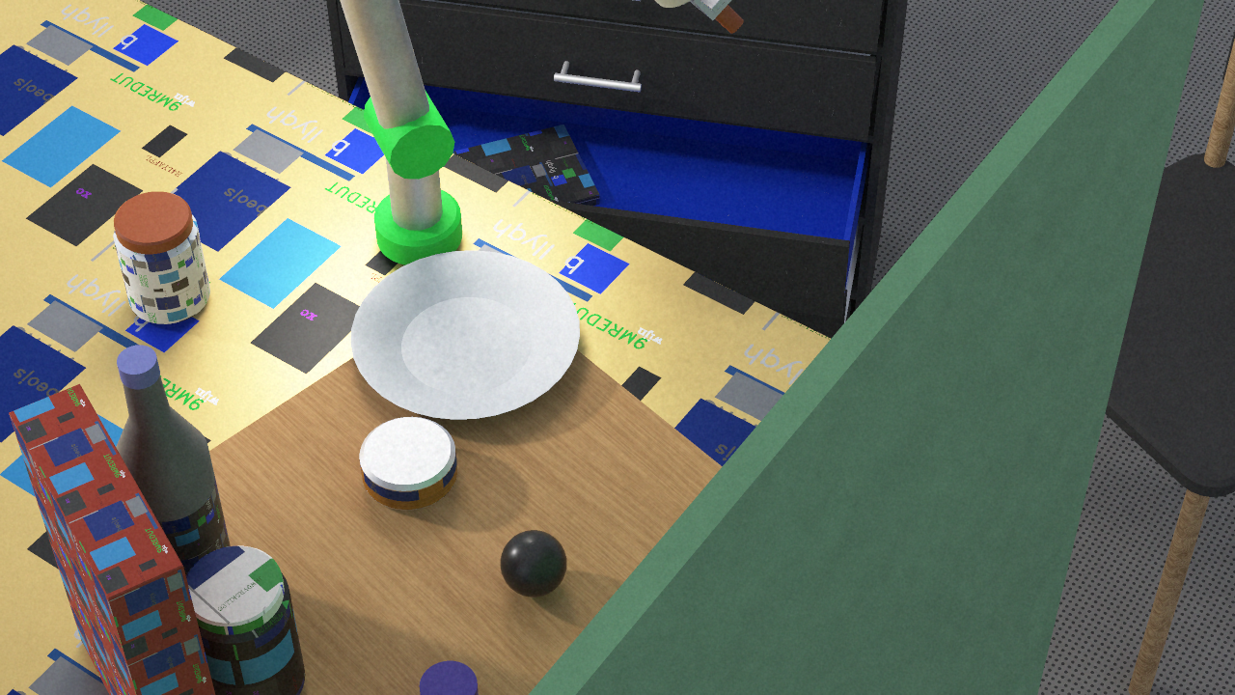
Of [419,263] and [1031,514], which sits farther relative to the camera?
[419,263]

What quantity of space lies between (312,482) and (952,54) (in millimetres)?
2095

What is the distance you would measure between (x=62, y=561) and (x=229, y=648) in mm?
148

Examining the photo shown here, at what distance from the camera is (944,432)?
5.044 ft

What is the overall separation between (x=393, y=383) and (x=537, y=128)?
1.218m

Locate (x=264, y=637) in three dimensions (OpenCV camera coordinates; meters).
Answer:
(-0.275, 0.226, 1.751)

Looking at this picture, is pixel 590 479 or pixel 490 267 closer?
pixel 590 479

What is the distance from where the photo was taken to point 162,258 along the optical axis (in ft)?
6.763

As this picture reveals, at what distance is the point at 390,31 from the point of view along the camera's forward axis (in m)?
1.975

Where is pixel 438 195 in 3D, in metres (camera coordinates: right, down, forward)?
(-0.172, -0.146, 2.152)

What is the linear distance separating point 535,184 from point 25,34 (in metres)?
0.884

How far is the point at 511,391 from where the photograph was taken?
6.749 feet

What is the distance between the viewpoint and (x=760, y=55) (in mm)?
2910

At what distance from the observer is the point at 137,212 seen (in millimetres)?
2075

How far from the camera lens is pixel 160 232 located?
2058mm

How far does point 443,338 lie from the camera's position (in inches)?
83.10

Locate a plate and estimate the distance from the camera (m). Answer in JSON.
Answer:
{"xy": [465, 335], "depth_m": 2.113}

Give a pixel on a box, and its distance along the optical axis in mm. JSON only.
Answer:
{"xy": [111, 553], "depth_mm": 1580}

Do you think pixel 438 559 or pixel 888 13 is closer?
pixel 438 559
